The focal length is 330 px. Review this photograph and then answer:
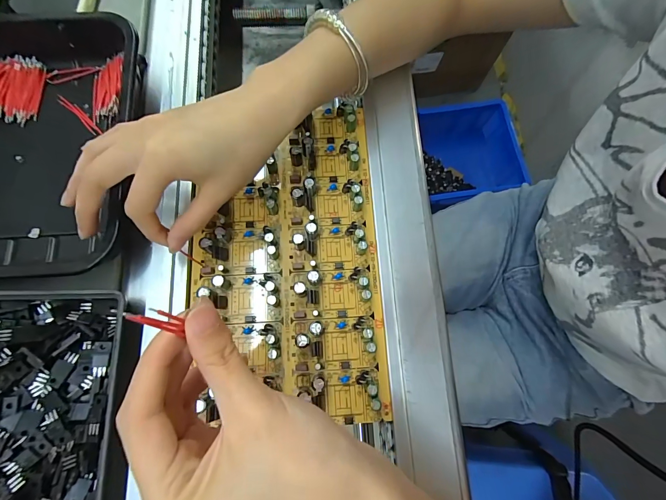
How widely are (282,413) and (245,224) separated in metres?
0.177

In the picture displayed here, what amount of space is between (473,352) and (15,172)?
0.494 meters

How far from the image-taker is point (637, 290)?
0.240 metres

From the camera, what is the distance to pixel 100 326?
0.728 feet

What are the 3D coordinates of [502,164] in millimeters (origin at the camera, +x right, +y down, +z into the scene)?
(564, -283, 1097)

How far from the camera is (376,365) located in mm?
252

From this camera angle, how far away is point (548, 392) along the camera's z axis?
0.399 m

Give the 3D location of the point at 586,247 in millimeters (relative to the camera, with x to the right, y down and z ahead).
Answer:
(216, -3, 281)

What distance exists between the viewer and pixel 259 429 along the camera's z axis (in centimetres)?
12.4

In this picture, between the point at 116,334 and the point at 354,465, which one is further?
the point at 116,334

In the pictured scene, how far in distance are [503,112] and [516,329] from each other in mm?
884

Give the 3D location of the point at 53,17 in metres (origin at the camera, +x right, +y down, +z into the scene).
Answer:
(-0.217, -0.181, 0.257)

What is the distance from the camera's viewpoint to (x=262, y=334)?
25.4cm

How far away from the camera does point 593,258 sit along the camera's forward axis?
10.77 inches

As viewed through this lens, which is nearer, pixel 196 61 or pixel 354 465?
pixel 354 465

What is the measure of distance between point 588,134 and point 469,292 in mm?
262

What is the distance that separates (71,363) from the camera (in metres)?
0.216

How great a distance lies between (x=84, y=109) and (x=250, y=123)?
0.180 meters

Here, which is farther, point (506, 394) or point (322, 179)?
point (506, 394)

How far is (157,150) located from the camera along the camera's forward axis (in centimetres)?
18.2

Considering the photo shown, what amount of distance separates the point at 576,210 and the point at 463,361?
21.6cm

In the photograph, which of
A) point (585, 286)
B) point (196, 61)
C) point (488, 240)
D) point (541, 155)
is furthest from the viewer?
point (541, 155)

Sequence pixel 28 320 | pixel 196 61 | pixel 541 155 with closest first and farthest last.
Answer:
pixel 28 320 → pixel 196 61 → pixel 541 155
